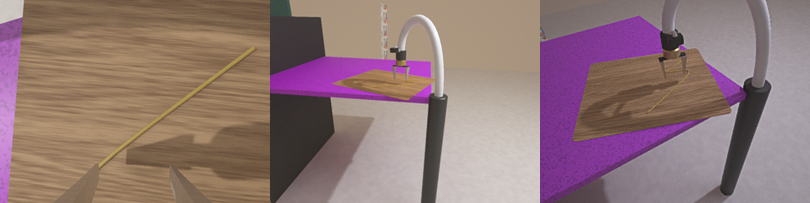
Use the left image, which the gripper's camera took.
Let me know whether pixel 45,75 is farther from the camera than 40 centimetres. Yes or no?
No
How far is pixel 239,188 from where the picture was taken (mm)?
Maybe 188 millimetres.
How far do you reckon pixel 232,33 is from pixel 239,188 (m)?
Approximately 0.176 metres.
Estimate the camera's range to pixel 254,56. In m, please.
Approximately 0.184 metres.
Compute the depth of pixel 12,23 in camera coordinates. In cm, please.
The depth is 19.5 centimetres.
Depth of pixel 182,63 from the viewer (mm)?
The depth is 187 millimetres.
